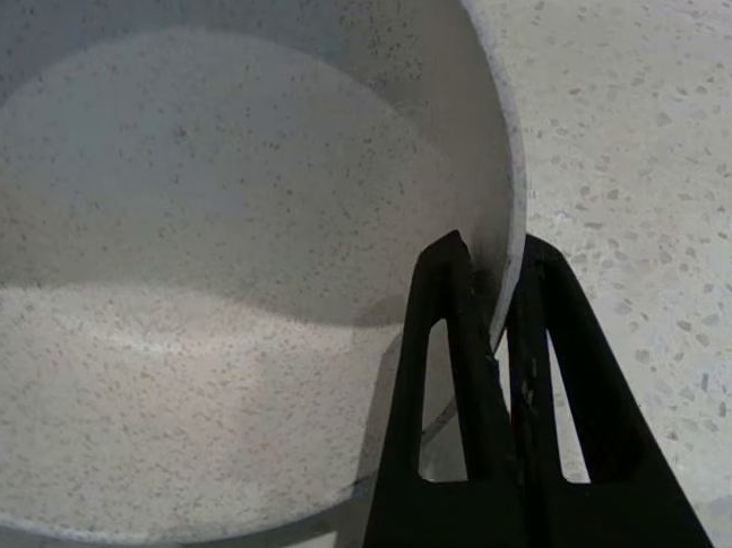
How far off is pixel column 199, row 257 from whoever took this picture?
(1) 168 mm
(2) 236 mm
(1) 168 mm
What's the camera's distance to pixel column 205, row 168?
(1) 168 mm
(2) 245 mm
(1) 168 mm
What's the depth of pixel column 662, row 218 in this frame?
(1) 105 mm
(2) 182 mm
(2) 182 mm
Estimate how far from the lens pixel column 706, row 237 is.
(1) 178 mm
(2) 122 mm
(3) 57 mm
(4) 84 mm
(1) 178 mm
Looking at this photo, what's the depth of pixel column 671, row 242?
(1) 316 mm
(2) 178 mm
(3) 100 mm
(2) 178 mm
Is pixel column 188, row 232 less than 80 mm from the camera?
(1) Yes
(2) No
(2) No
Need depth of pixel column 307, row 232 from the camera.
(1) 310 mm
(2) 164 mm
(2) 164 mm
Kindly provide the distance between pixel column 671, row 242 and pixel column 199, row 257.
(1) 76 mm
(2) 114 mm
(2) 114 mm
